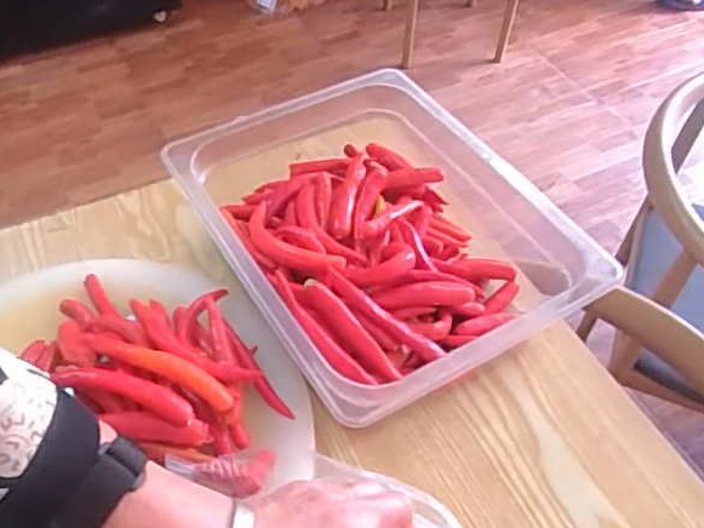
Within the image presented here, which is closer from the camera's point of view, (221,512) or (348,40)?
(221,512)

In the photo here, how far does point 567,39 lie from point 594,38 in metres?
0.087

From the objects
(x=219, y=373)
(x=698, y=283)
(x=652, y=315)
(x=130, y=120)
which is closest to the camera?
(x=219, y=373)

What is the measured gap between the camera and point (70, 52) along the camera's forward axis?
2.078 meters

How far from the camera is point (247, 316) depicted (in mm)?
583

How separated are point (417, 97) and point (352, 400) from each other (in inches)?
13.03

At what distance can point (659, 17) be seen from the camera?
7.622ft

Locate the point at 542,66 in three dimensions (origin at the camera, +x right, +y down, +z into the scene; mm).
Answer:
(582, -609, 2129)

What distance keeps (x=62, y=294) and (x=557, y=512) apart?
43.8 centimetres

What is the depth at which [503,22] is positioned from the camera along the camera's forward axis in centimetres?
219.9

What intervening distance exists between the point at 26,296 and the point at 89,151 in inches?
52.83

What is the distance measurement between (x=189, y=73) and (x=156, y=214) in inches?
58.04

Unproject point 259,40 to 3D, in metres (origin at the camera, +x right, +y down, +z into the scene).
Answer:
(-0.299, -0.725, 2.194)

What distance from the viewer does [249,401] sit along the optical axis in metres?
0.535

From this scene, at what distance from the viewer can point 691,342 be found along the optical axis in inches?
25.93

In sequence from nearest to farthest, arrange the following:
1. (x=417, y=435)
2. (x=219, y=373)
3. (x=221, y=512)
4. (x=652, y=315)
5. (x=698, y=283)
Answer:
1. (x=221, y=512)
2. (x=219, y=373)
3. (x=417, y=435)
4. (x=652, y=315)
5. (x=698, y=283)

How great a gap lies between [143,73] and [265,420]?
176.1 centimetres

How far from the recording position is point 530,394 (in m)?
0.576

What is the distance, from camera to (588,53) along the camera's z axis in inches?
85.43

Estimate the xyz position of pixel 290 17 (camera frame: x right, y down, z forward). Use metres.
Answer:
(-0.205, -0.815, 2.244)

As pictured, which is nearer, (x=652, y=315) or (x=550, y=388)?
(x=550, y=388)

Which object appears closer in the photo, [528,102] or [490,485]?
[490,485]

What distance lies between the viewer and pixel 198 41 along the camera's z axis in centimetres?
211.5
